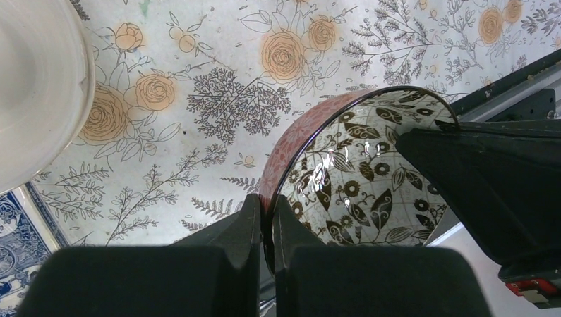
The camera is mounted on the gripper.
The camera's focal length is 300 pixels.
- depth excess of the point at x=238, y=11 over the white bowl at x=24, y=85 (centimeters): 7.3
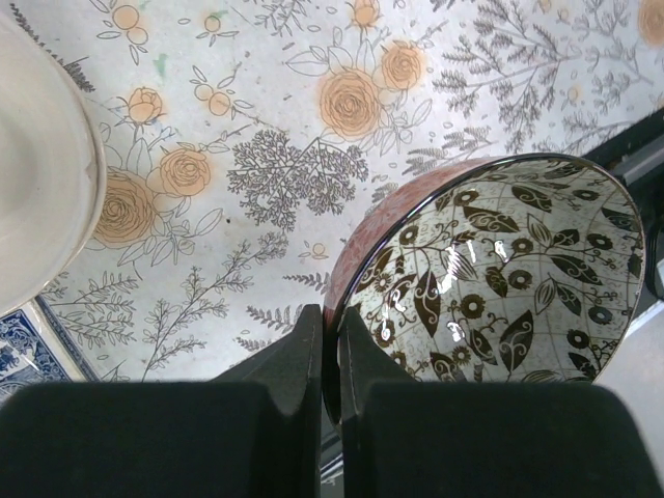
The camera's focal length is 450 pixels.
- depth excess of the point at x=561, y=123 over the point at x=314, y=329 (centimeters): 20.5
